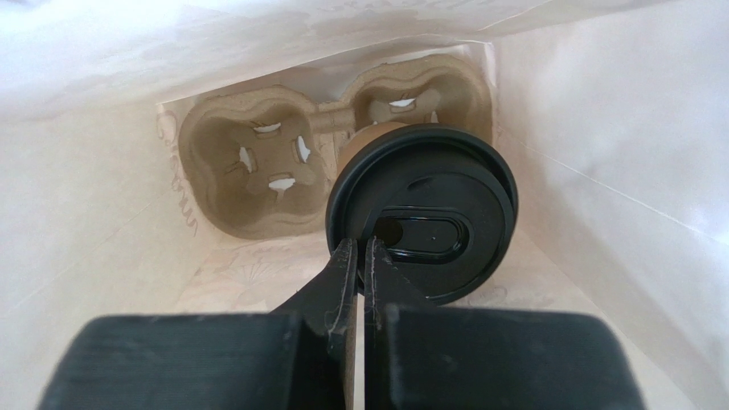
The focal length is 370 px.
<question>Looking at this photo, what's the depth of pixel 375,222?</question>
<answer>5.6 in</answer>
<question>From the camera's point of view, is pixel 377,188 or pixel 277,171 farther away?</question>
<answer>pixel 277,171</answer>
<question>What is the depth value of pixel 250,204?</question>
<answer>12.4 in</answer>
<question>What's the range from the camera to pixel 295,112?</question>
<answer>11.0 in</answer>
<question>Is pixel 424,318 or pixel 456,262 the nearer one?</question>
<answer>pixel 424,318</answer>
